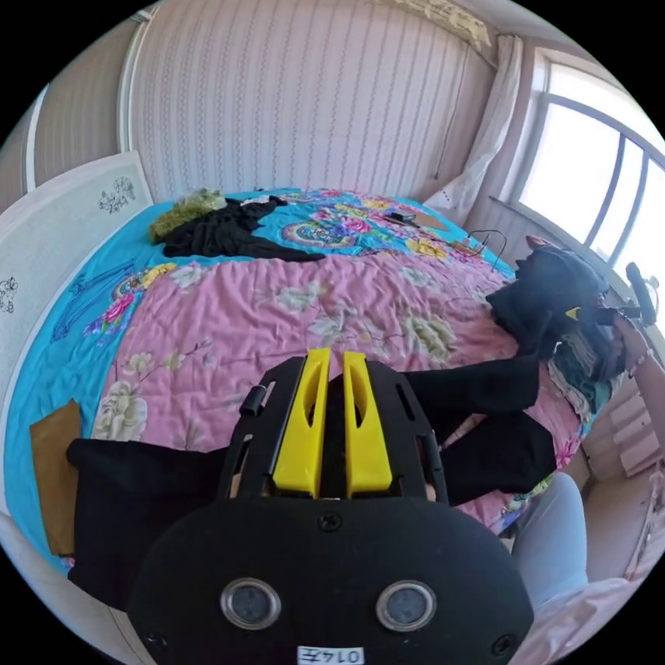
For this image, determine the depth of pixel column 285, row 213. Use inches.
44.8
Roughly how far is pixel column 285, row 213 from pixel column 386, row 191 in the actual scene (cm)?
124.9
